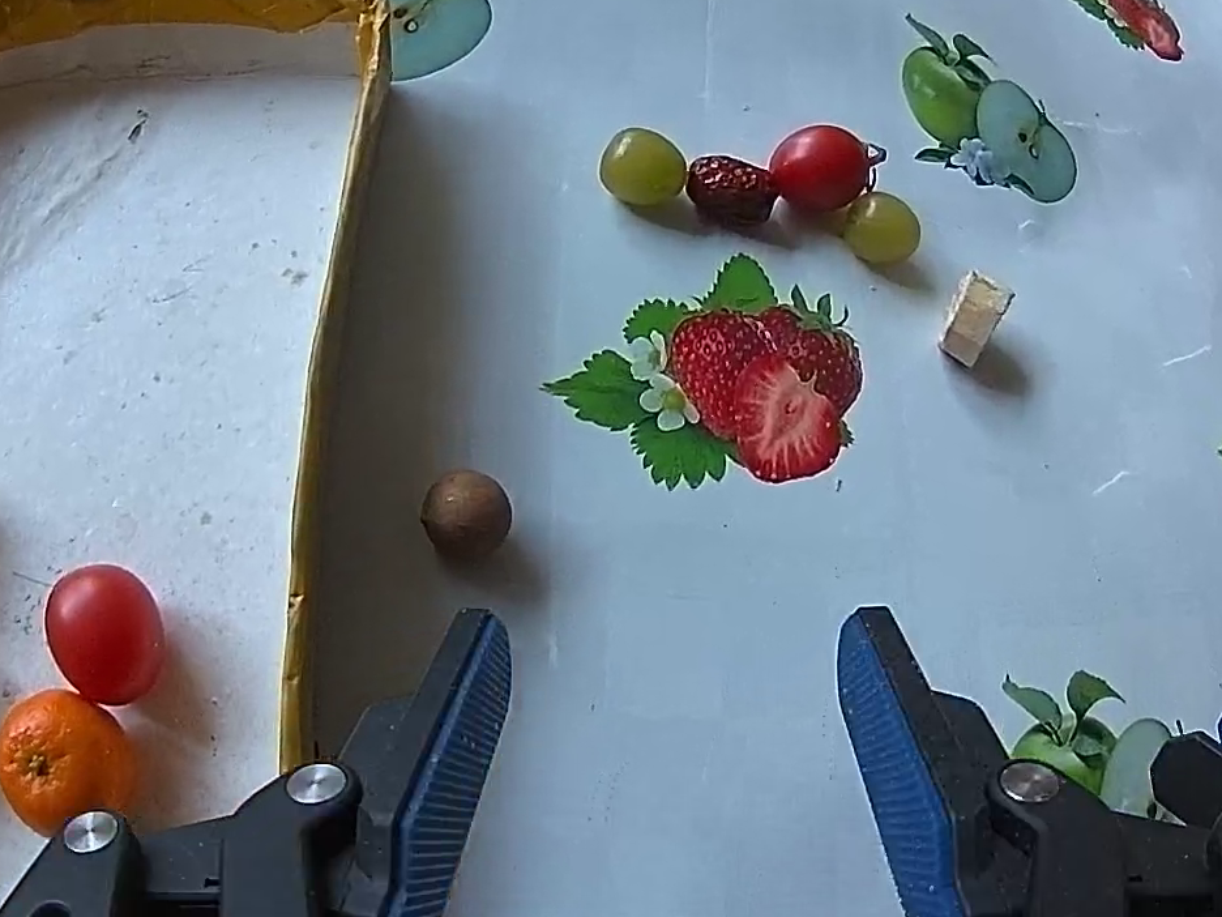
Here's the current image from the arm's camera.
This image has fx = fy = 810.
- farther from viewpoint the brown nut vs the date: The date.
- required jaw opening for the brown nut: 2.1 cm.
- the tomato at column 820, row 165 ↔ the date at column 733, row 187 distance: 3.1 cm.
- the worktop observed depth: 22.1 cm.
